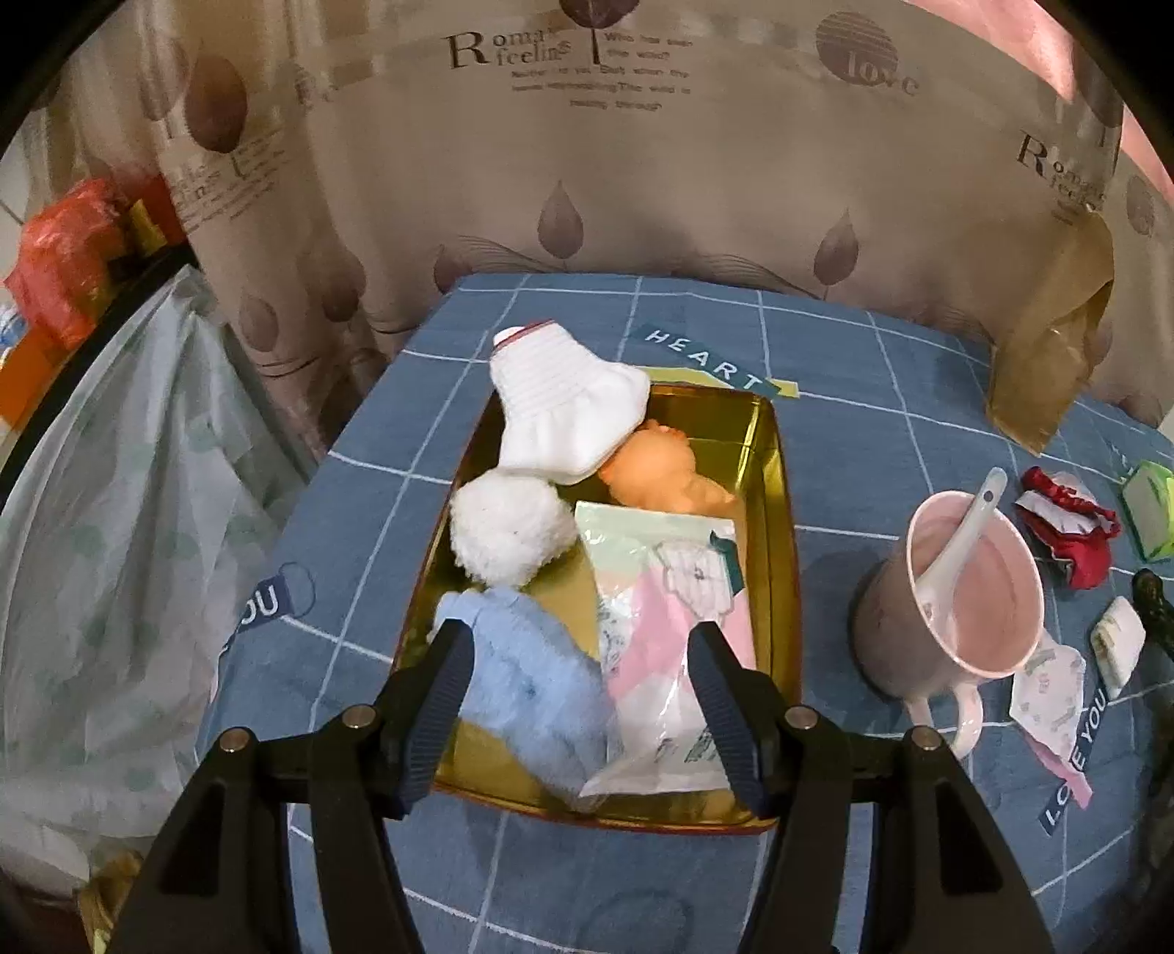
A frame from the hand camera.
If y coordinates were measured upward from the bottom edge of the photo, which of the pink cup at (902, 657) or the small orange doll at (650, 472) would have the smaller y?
the pink cup
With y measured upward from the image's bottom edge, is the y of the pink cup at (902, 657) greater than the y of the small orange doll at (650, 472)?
no
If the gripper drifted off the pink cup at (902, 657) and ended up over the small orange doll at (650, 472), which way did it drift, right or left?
left
